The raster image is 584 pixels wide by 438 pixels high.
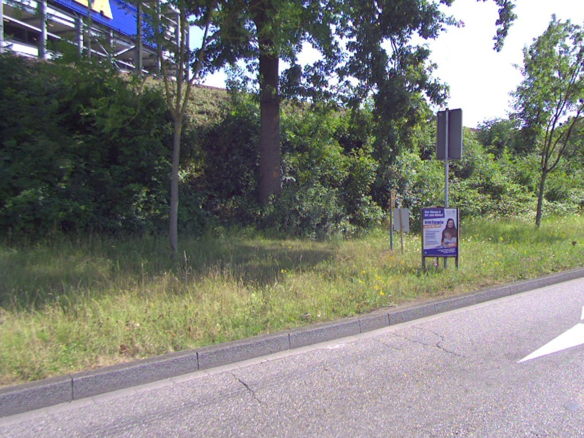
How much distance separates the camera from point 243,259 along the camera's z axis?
908cm

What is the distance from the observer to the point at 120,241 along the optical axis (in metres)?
9.70

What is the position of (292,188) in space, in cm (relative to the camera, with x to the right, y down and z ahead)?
(4, -90, 1405)

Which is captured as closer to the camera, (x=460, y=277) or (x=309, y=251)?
(x=460, y=277)

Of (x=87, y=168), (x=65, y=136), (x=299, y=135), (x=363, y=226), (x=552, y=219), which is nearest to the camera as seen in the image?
(x=87, y=168)

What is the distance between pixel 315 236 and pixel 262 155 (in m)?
2.80

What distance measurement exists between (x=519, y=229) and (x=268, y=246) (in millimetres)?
10252

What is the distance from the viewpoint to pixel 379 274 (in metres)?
7.54

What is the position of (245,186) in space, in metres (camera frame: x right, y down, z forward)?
(-1.46, -1.00, 14.99)

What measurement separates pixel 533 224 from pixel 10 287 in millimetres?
17026

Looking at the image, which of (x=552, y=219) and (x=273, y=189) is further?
(x=552, y=219)

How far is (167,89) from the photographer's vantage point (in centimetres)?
830

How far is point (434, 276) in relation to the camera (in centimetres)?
773

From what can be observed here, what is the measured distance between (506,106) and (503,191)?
14.4m

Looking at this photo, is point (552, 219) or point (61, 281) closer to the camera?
point (61, 281)

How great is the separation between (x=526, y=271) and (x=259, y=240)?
6.01 m

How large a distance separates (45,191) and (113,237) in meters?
1.98

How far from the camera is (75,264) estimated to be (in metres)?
7.28

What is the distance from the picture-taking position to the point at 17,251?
8.18m

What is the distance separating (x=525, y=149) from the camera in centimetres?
2774

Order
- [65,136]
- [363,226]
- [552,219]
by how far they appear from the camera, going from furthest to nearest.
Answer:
[552,219] > [363,226] > [65,136]

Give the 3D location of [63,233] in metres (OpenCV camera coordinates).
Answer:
(-4.42, 0.26, 9.37)

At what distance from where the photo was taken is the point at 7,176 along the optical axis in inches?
333
